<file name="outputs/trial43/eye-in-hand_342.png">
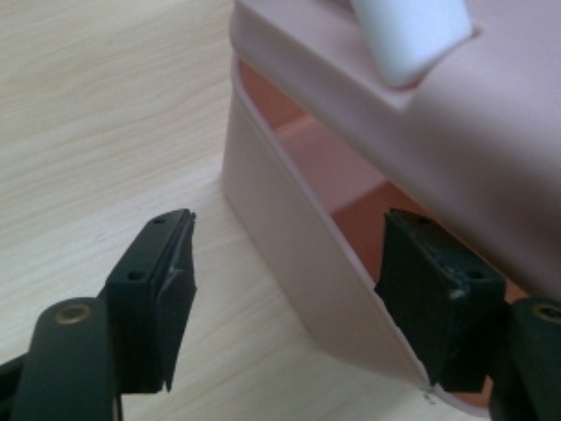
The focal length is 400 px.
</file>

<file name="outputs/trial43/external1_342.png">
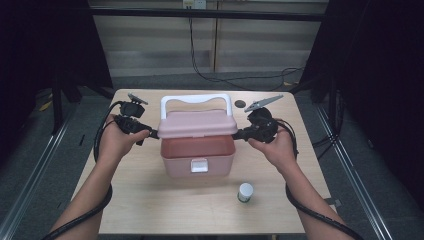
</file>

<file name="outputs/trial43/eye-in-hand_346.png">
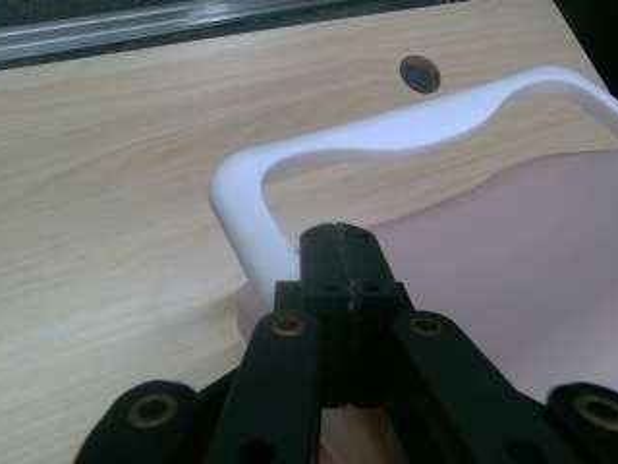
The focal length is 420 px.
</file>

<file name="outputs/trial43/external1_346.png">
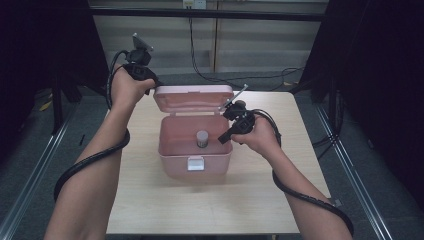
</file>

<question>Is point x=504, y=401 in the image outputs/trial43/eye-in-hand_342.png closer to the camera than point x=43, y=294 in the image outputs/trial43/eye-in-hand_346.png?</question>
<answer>yes</answer>
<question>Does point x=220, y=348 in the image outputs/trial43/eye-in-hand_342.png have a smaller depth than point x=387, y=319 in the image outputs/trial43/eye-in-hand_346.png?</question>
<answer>no</answer>
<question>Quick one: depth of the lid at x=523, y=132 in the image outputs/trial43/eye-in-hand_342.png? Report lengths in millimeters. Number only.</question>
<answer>69</answer>
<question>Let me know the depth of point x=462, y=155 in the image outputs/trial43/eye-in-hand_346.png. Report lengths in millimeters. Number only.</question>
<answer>441</answer>
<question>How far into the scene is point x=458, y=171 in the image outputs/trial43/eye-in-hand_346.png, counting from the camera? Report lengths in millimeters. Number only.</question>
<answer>434</answer>
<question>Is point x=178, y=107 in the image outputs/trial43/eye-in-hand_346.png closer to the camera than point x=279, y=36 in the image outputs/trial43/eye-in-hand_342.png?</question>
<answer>no</answer>
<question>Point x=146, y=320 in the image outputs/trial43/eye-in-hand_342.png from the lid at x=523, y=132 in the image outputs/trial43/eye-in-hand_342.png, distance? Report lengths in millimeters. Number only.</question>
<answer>72</answer>
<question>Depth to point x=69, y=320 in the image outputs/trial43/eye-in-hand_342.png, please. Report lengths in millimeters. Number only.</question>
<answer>63</answer>
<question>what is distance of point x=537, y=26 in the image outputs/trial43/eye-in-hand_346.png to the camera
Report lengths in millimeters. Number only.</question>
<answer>534</answer>
